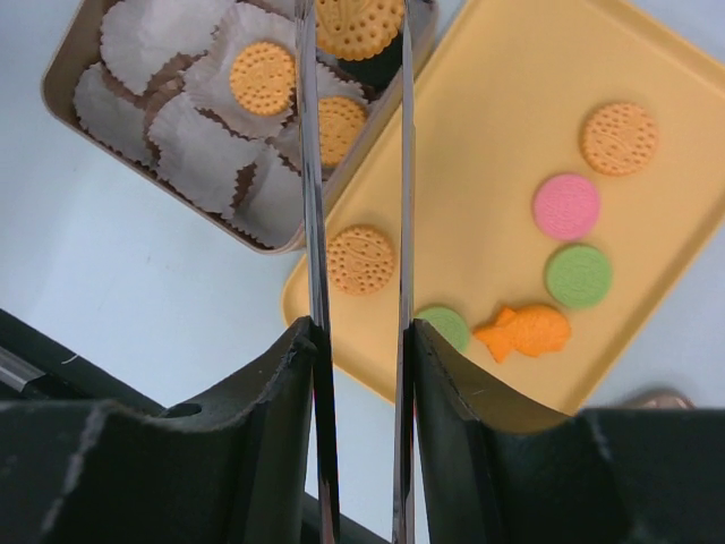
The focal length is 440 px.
Query: Looking at this photo directly, which side of the picture is the yellow tray at pixel (510, 87) on, right or left?
Result: right
Query: If the photo were rotated a quarter turn counterclockwise, would the yellow tray at pixel (510, 87) end up nearer the top or bottom?
Result: top
